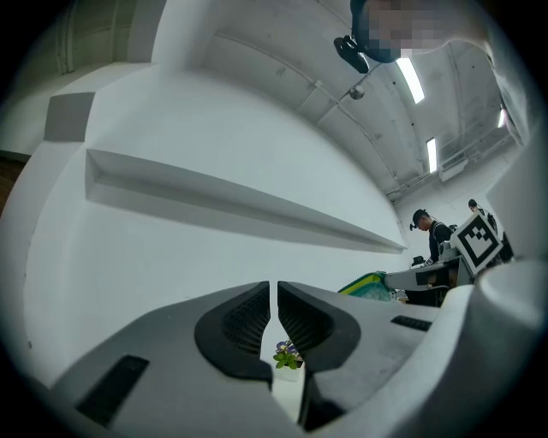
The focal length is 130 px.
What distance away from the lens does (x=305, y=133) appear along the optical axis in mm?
1241

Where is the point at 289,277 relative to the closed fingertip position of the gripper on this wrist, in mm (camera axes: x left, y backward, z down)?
(-81, -542, 259)

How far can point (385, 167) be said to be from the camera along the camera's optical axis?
231.0cm

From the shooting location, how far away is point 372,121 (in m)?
1.656

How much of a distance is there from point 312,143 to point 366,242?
1.313m

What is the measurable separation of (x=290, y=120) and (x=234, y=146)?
1.036 meters

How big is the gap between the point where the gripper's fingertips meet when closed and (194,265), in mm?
481

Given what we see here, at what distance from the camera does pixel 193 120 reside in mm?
520

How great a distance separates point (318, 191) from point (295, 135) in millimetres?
638

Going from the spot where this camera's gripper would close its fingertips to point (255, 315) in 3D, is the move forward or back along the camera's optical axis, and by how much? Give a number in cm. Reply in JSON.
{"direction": "back", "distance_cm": 3.1}

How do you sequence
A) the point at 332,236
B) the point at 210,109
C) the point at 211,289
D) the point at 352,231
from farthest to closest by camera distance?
the point at 352,231
the point at 332,236
the point at 210,109
the point at 211,289

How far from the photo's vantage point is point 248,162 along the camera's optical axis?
600 millimetres

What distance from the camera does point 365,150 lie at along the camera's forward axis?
2019 millimetres

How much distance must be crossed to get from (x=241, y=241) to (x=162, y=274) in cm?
35.9

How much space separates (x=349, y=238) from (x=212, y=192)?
4.061ft

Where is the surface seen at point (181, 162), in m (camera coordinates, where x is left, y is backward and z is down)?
(0.352, -0.412, -0.219)

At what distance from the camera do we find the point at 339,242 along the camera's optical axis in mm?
1034

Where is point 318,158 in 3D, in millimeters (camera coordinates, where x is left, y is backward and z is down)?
(-416, -1100, -562)

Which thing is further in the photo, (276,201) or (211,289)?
(276,201)

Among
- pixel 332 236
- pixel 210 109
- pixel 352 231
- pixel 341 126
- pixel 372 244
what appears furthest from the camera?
pixel 341 126

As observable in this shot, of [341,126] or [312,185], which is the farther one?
[341,126]

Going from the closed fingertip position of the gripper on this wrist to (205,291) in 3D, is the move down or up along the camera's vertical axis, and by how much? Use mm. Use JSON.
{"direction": "down", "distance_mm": 227}

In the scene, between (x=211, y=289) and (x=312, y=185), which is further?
(x=312, y=185)

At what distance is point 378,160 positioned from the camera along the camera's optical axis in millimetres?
2186

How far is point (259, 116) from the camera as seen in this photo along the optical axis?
2.869 ft

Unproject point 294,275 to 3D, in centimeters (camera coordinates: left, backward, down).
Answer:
(-12.0, -67.1, 31.2)

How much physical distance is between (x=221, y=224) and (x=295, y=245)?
441 millimetres
